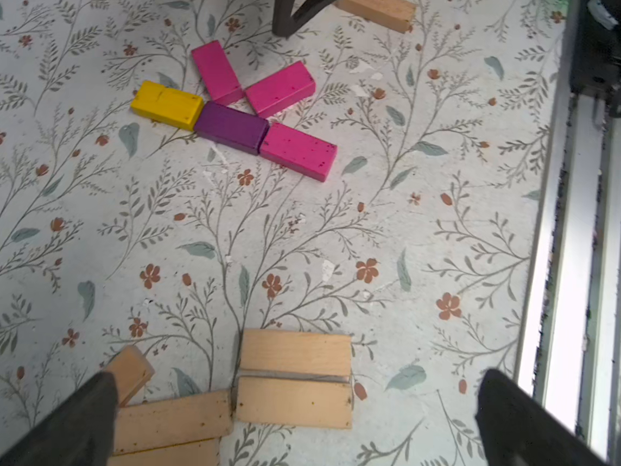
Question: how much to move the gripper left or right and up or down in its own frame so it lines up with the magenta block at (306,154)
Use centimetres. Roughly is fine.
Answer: right by 1, down by 3

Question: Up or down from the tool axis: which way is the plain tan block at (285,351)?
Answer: down

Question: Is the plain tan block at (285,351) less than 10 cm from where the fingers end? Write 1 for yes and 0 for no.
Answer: 0

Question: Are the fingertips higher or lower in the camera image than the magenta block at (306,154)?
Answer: lower

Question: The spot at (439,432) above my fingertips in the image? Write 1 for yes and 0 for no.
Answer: 0

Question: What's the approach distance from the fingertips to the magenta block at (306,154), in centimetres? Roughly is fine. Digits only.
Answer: 22

